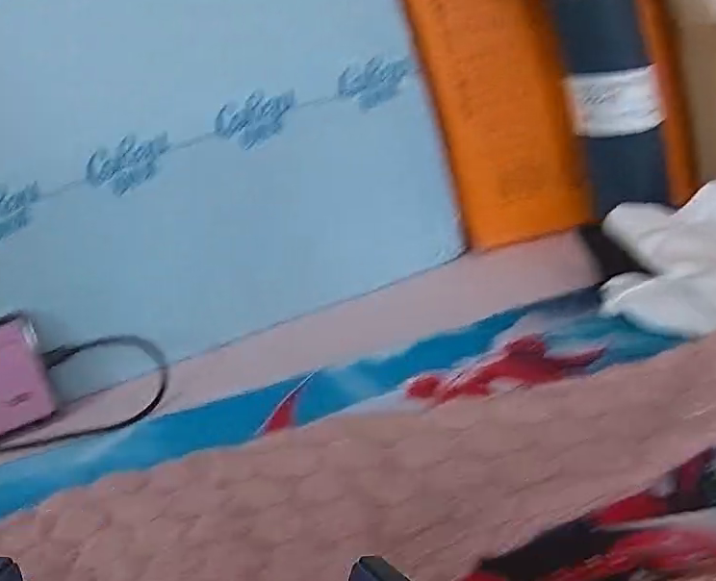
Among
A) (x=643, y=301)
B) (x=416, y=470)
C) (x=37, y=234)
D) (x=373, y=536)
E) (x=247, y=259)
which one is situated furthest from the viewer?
(x=247, y=259)

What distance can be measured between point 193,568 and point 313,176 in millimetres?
289

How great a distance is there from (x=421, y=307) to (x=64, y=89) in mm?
259

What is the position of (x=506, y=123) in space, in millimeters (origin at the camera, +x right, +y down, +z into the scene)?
(110, -120, 501)

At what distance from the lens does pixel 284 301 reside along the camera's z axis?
483mm

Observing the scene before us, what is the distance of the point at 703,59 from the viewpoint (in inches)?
18.15

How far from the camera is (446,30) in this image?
476mm

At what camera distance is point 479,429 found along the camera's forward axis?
0.941ft

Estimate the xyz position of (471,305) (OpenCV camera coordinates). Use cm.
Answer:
(7.0, 0.8, 44.1)

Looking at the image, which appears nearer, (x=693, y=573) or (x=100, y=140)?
(x=693, y=573)

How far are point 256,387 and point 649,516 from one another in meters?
0.24

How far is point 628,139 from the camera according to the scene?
0.45 m

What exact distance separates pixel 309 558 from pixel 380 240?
295 millimetres

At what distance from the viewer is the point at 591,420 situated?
0.27 meters

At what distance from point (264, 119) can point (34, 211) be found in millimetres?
155

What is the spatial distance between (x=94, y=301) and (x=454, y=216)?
258 millimetres

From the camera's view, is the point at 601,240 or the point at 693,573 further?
the point at 601,240

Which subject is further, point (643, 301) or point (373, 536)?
point (643, 301)

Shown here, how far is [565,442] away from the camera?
0.27m

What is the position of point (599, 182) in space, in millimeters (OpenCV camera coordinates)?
(167, -77, 473)

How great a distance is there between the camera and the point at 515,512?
233 mm

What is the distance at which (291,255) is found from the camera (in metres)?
0.48

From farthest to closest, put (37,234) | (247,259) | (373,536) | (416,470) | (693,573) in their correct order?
(247,259) → (37,234) → (416,470) → (373,536) → (693,573)
